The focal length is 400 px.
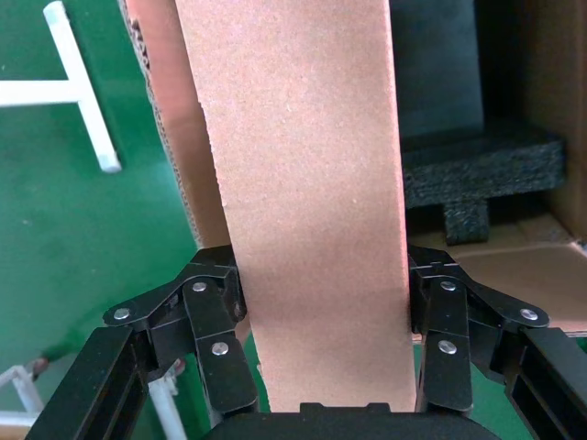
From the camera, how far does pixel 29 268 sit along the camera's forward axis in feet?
4.28

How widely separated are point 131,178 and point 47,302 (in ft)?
2.06

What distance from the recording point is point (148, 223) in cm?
112.3

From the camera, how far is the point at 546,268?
323mm

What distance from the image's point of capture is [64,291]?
4.295 ft

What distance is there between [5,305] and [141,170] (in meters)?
0.84

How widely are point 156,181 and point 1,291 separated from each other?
81.1cm

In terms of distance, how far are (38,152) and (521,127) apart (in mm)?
1207

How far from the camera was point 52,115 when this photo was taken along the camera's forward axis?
1069mm

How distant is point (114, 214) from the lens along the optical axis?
114.5 cm

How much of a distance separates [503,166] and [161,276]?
1036mm

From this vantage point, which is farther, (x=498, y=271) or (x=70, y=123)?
(x=70, y=123)

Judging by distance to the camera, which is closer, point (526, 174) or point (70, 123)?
point (526, 174)

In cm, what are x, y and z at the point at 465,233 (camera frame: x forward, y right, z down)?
(38.3, 16.5, 1.3)

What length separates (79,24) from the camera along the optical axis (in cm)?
95.5

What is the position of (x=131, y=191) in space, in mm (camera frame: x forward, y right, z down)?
(1097, -447, -80)

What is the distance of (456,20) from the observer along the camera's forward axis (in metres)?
0.39

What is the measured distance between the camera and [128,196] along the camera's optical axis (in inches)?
43.58

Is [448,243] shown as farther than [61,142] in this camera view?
No

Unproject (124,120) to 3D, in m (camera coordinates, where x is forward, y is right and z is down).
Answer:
(1.025, -0.437, -0.257)

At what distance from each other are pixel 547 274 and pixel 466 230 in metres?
0.08
